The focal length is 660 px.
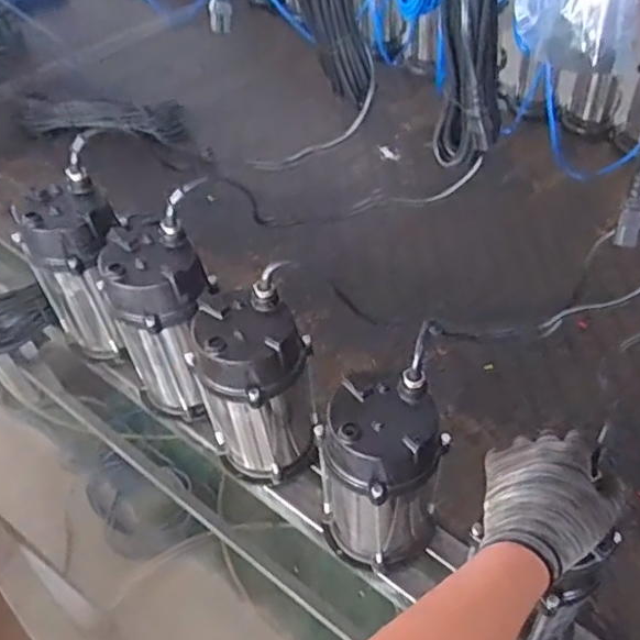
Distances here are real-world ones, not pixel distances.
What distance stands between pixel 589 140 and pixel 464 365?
0.728 metres

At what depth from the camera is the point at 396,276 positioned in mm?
1208

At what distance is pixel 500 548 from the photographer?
46.5 cm

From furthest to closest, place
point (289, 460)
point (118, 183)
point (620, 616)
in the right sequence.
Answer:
point (118, 183) → point (289, 460) → point (620, 616)

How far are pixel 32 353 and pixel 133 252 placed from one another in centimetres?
118.1

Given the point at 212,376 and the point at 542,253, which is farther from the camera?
the point at 542,253

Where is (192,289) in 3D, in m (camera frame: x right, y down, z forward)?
(-0.148, -0.033, 0.842)

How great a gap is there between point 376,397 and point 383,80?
3.494ft

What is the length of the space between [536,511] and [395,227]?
0.779 meters

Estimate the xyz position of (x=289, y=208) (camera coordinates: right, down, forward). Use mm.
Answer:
(-48, -207, 1302)

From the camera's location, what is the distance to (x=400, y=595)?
777 mm

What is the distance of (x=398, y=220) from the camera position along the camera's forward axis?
120.9 centimetres

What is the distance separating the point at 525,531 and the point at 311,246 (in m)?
0.860

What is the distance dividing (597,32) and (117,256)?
60.5 centimetres

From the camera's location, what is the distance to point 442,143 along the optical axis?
0.830m

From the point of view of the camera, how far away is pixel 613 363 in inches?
38.29

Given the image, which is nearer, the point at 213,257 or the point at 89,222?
the point at 89,222

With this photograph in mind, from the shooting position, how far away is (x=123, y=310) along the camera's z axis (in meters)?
0.841

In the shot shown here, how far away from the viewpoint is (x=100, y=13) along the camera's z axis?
192.9cm

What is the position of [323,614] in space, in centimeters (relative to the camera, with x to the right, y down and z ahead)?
(1.2, 63.1, 136.5)

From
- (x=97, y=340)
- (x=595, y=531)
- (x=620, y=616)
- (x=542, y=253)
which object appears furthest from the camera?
(x=542, y=253)

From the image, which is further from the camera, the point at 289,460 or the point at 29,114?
the point at 29,114

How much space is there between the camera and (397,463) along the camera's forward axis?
2.059ft
